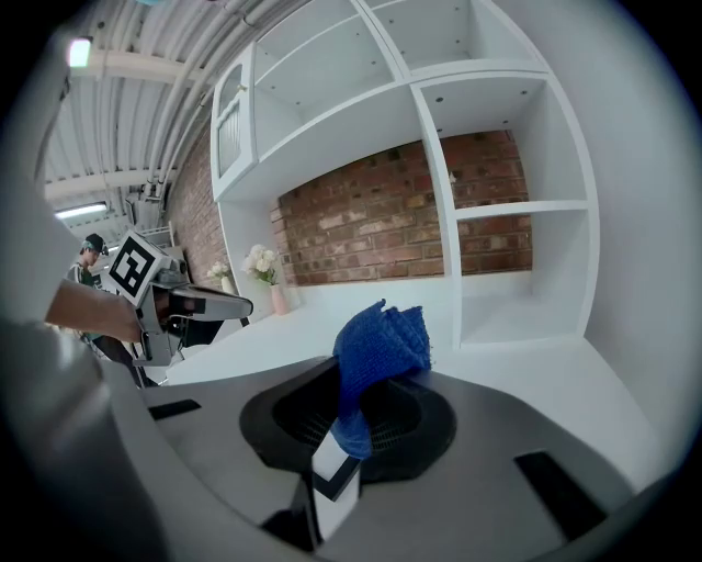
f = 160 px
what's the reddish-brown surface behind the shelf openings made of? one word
Brick
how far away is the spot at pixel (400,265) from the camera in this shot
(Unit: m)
0.600 m.
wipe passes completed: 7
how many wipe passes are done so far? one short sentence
7 wipe passes are done so far.
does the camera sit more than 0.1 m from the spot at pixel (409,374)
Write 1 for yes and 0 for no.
0
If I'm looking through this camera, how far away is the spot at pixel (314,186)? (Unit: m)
0.661 m.
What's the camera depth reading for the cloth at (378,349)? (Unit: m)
0.076 m.
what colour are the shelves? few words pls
White
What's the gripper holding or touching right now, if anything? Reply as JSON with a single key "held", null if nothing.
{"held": "blue cloth"}
